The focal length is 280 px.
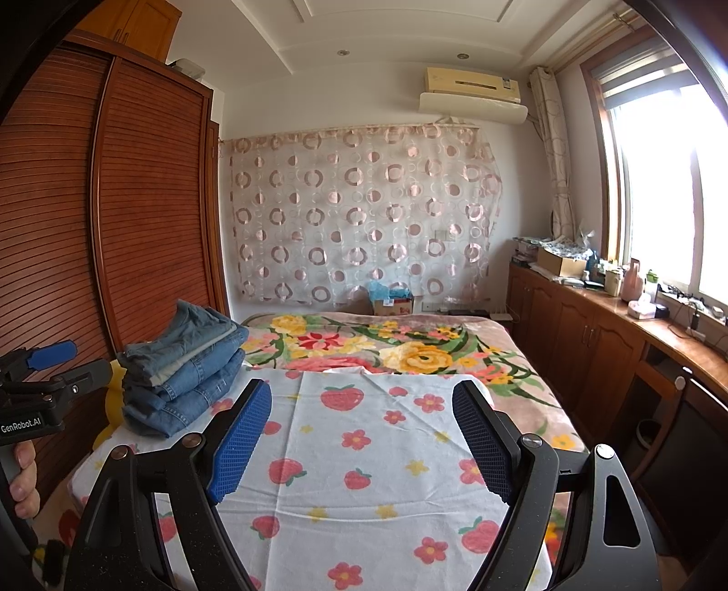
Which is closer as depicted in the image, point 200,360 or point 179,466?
point 179,466

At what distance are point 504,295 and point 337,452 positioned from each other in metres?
2.361

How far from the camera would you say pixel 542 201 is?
2.039 meters

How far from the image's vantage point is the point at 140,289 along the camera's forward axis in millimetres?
881

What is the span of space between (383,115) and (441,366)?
196.8cm

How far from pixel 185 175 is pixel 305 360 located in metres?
1.092

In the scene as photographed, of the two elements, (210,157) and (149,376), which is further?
(210,157)

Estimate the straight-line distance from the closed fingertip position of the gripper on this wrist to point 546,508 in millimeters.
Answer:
94

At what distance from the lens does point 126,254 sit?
0.786 meters

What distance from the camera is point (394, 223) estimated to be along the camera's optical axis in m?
2.215

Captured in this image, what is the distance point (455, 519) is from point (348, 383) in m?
0.365

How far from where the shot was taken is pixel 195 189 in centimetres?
118.6

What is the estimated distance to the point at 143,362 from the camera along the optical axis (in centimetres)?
37.9

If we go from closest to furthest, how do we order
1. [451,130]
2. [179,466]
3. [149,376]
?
[179,466]
[149,376]
[451,130]

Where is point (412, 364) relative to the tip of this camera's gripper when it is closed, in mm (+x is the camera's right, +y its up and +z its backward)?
(197, -189, -1068)

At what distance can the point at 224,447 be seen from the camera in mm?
74

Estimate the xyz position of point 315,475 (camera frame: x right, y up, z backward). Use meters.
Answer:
(-0.071, -0.235, -0.357)

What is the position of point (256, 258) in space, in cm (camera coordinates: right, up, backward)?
(-96.7, 47.2, -236.7)

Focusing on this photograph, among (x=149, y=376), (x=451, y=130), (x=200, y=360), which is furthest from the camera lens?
(x=451, y=130)

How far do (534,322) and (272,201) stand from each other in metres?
2.303

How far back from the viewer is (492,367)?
1151 mm

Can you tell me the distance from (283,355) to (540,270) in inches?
71.17

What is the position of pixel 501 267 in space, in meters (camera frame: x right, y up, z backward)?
(1.184, 0.390, -2.272)

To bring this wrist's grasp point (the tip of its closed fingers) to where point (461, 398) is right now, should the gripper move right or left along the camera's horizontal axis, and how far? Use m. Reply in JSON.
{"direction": "right", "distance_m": 0.037}

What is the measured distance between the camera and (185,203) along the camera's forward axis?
1124 millimetres

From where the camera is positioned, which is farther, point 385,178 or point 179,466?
point 385,178

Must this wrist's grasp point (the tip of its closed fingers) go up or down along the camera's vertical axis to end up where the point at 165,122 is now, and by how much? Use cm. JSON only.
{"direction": "up", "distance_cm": 88.9}
